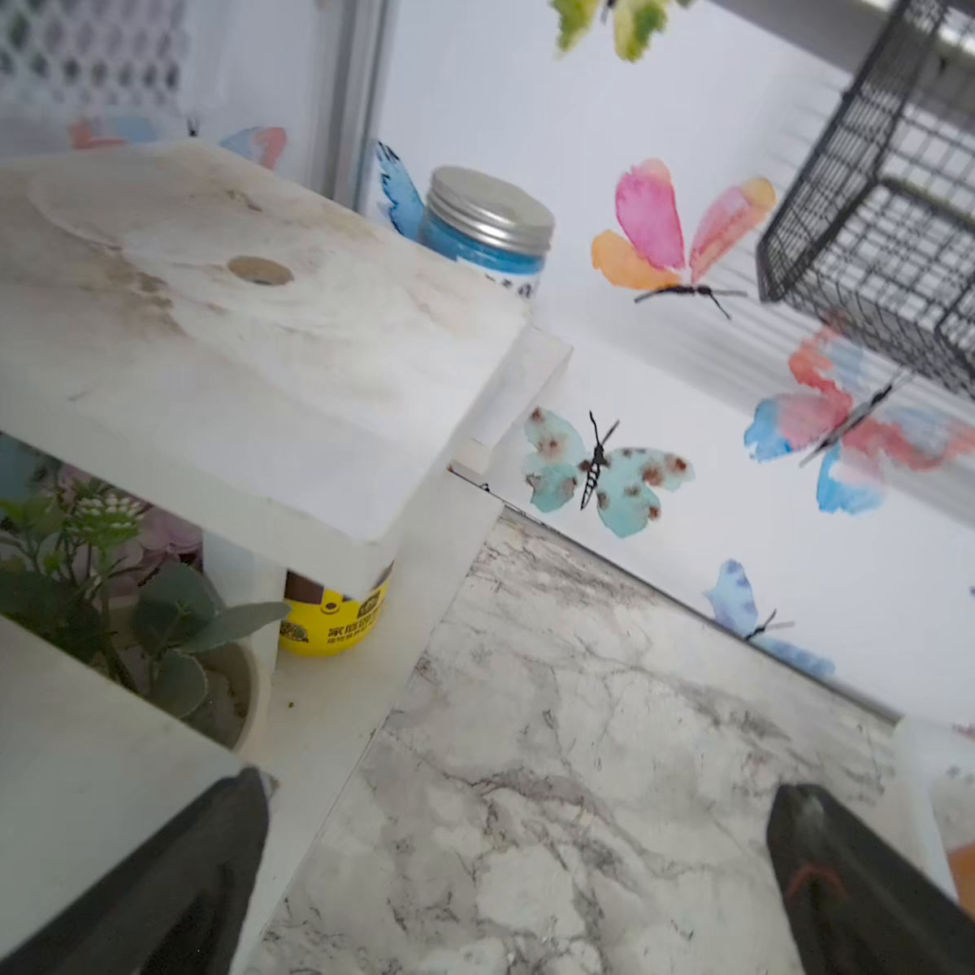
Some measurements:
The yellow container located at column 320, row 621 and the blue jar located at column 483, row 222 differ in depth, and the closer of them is the blue jar.
